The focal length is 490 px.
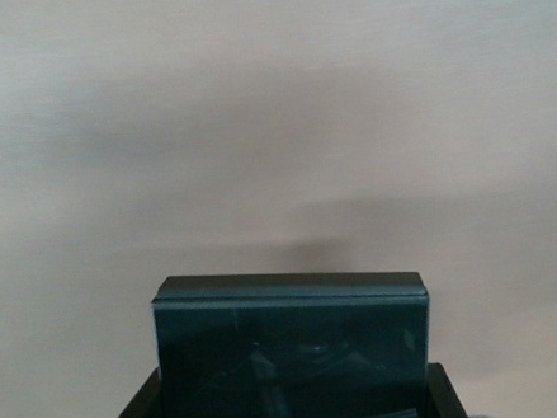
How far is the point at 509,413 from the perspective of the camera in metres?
0.21

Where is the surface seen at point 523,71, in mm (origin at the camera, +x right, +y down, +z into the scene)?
(85, -48, 162)

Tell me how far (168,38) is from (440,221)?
118mm

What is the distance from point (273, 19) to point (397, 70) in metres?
0.05

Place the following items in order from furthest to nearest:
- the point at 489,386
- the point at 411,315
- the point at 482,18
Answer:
the point at 489,386
the point at 482,18
the point at 411,315

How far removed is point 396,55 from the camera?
165 millimetres

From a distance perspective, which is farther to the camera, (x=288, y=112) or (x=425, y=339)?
(x=288, y=112)

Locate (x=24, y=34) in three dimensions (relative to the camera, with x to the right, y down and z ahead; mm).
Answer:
(-86, -59, 176)

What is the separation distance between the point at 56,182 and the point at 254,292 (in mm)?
106

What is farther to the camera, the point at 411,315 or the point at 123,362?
the point at 123,362

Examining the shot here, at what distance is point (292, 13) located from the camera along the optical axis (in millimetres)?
165

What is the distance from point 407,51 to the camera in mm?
164

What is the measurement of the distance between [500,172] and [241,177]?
9.6cm

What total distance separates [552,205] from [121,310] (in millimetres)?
175

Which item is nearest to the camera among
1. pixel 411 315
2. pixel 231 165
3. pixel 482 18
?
pixel 411 315

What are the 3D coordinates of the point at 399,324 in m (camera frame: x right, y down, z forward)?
(0.030, 0.029, 0.122)

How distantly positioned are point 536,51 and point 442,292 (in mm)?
97

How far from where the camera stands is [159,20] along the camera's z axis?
17.0cm

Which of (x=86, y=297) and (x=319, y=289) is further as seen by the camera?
(x=86, y=297)

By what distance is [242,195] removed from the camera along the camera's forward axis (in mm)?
187

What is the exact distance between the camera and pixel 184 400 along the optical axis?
13.2 centimetres

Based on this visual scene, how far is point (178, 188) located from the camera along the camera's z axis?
18.8 centimetres

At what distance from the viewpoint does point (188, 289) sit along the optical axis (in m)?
0.13
